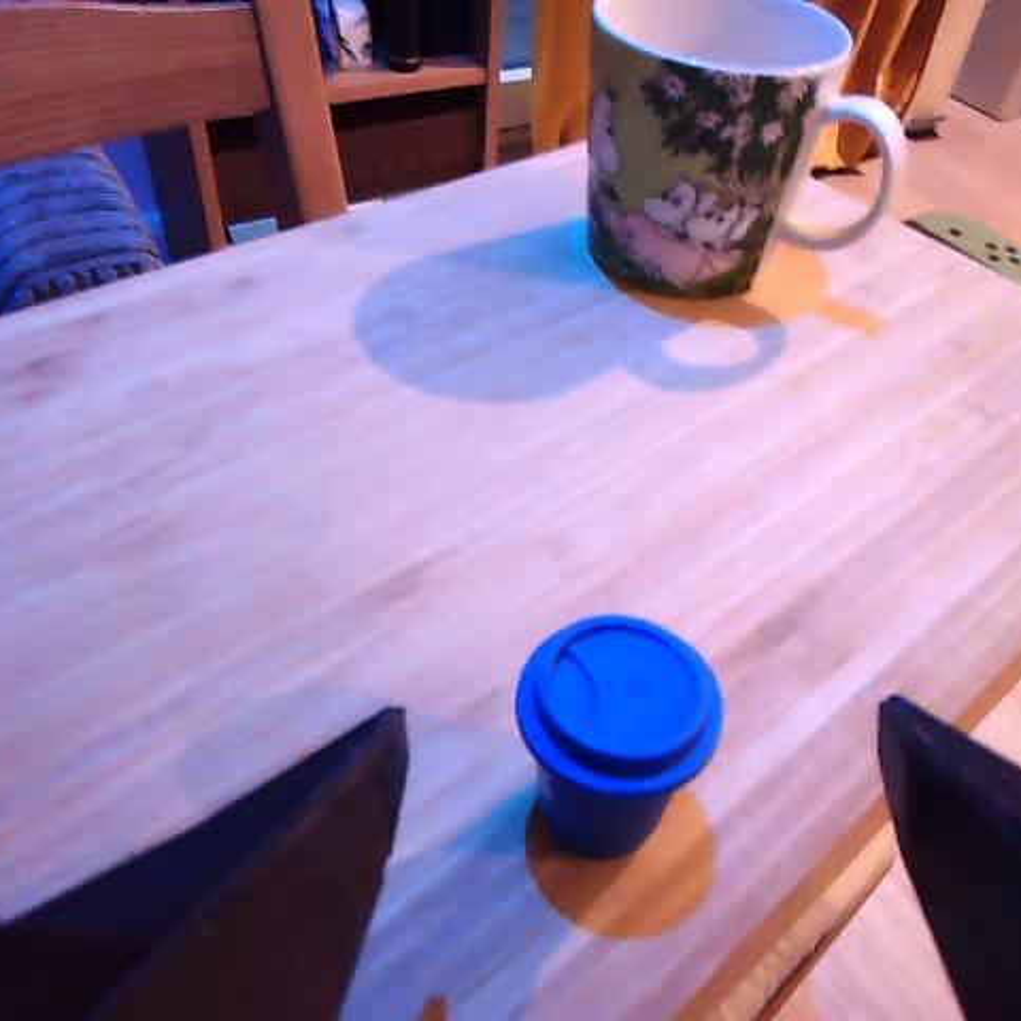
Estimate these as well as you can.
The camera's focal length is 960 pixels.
**Question:** From this photo, how wide is the dark blue coffee capsule at [615, 734]?
**Answer:** The real-world width of the dark blue coffee capsule at [615, 734] is close to 3.5 centimeters.

**Question:** Figure out whether the dark blue coffee capsule at [615, 734] or the white coffee cup at [711, 139] is nearer the camera.
**Answer:** Of the dark blue coffee capsule at [615, 734] and the white coffee cup at [711, 139], the one nearer the lens is the dark blue coffee capsule.

**Question:** What's the distance from my viewpoint to the pale wooden table at [235, 490]?
**Answer:** The scene depth at the pale wooden table at [235, 490] is 25.1 centimeters.

